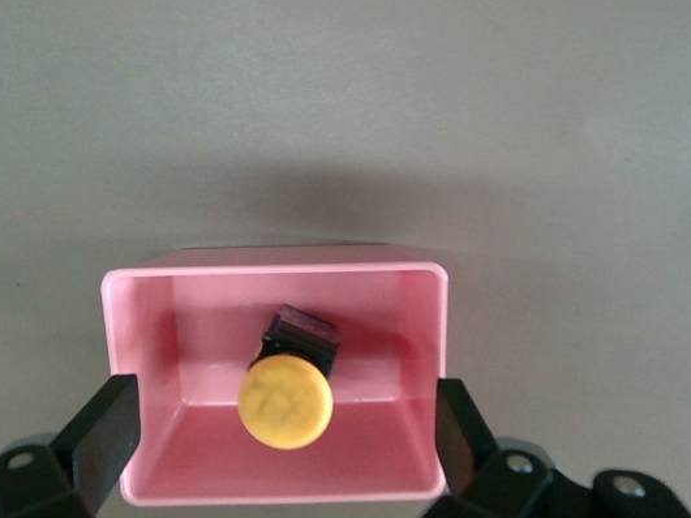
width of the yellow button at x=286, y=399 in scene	4 cm
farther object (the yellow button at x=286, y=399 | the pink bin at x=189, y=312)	the pink bin
